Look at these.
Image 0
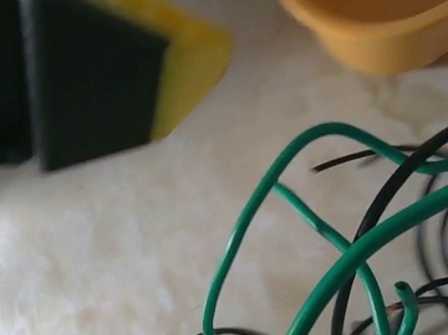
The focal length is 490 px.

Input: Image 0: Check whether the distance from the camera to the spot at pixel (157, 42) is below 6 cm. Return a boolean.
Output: false
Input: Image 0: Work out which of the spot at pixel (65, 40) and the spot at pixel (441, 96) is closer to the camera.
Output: the spot at pixel (65, 40)
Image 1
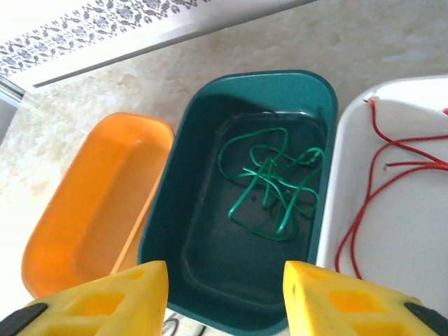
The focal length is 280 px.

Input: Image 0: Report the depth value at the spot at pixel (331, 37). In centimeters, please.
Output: 22.5 cm
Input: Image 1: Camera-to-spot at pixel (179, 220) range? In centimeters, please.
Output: 30.8 cm
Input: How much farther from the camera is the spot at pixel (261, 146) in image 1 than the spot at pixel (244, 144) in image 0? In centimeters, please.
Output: 4.8 cm
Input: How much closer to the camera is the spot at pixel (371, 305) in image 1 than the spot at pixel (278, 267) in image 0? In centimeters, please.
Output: 18.1 cm
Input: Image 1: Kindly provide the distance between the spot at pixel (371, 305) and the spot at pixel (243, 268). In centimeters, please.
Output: 22.6 cm
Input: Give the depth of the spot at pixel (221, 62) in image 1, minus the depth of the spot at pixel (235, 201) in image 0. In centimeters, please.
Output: 15.8 cm
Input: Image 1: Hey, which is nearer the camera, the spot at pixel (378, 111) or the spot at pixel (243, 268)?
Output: the spot at pixel (378, 111)
